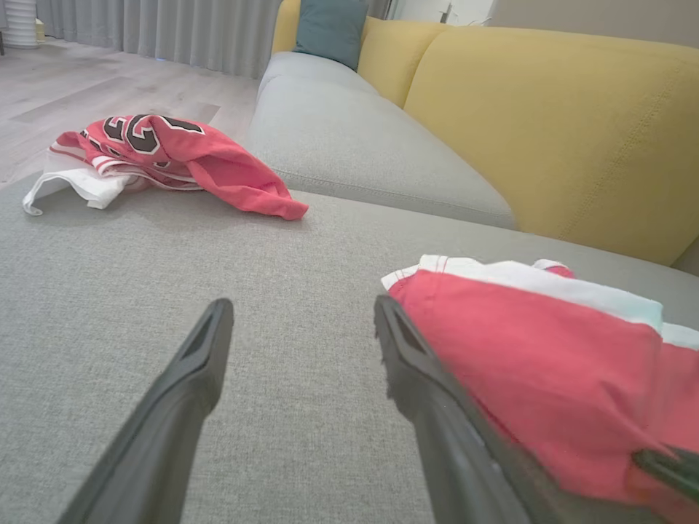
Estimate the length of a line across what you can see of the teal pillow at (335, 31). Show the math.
True span ≈ 43.2 cm
Endpoints: (299, 25), (360, 36)
Span in the image = √((360 - 299)² + (36 - 25)²) = 62 px
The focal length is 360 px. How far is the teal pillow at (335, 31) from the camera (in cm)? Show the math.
Depth = focal length × true span / span in the image = 360 × 43.2 / 62 = 250.8 cm
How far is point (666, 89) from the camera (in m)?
0.523
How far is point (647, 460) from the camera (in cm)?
15.7
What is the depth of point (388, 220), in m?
0.422
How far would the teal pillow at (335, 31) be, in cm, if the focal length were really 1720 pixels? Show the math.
Depth = focal length × true span / span in the image = 1720 × 43.2 / 62 = 1198.5 cm
